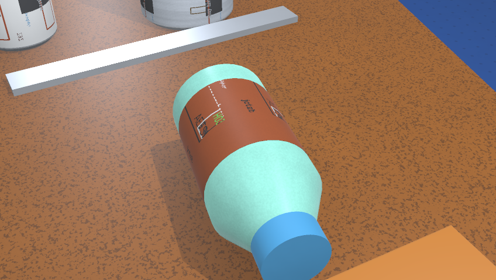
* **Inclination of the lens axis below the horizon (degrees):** 38
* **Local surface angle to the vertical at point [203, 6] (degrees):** 0
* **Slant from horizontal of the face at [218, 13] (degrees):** 90
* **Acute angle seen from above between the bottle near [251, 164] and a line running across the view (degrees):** 72
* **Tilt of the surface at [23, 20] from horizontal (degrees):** 90
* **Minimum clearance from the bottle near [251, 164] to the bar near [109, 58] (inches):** 4
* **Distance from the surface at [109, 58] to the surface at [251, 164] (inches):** 8
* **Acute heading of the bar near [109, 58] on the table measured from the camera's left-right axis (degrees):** 30
